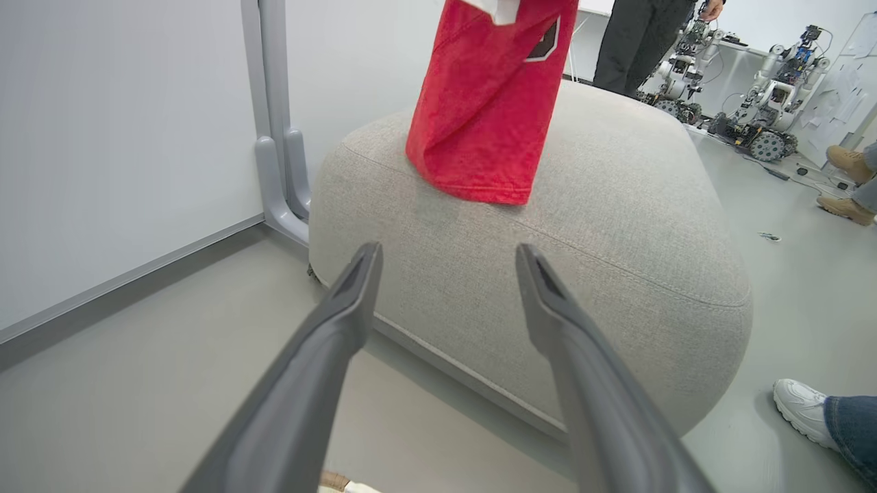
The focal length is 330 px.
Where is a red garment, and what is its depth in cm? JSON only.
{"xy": [486, 103], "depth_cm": 33.5}
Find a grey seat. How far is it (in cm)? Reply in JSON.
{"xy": [616, 226], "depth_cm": 34.7}
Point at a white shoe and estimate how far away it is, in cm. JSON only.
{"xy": [801, 407], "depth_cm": 56.3}
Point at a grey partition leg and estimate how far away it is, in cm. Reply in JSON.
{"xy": [274, 157], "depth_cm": 63.5}
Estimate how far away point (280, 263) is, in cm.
68.1
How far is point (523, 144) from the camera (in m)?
0.343
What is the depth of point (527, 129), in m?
0.338
